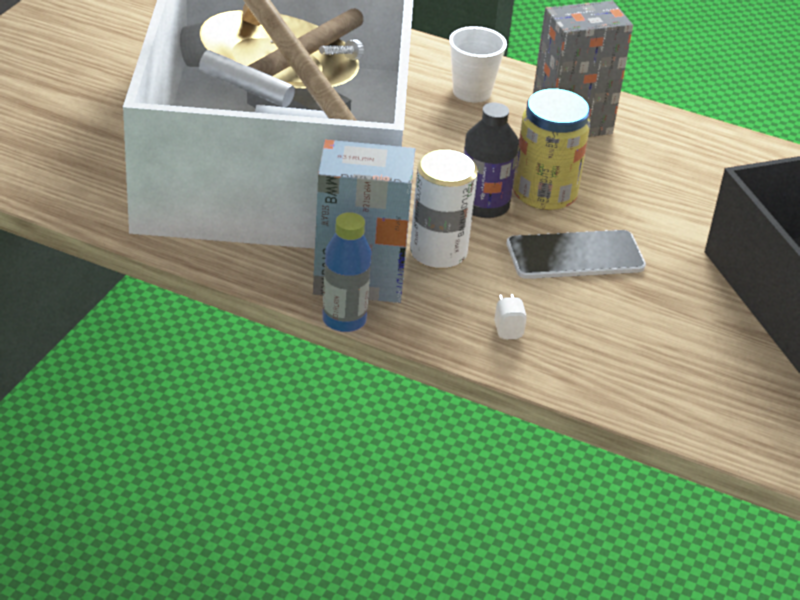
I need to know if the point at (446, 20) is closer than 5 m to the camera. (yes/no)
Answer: yes
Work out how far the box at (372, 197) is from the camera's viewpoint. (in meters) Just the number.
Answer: 1.66
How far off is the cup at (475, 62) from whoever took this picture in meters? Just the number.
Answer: 2.03
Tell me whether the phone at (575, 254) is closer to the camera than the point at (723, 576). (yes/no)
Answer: yes
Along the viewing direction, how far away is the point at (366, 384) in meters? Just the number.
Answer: 2.59
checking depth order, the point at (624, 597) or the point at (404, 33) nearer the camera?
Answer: point at (404, 33)
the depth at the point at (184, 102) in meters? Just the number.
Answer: 2.02
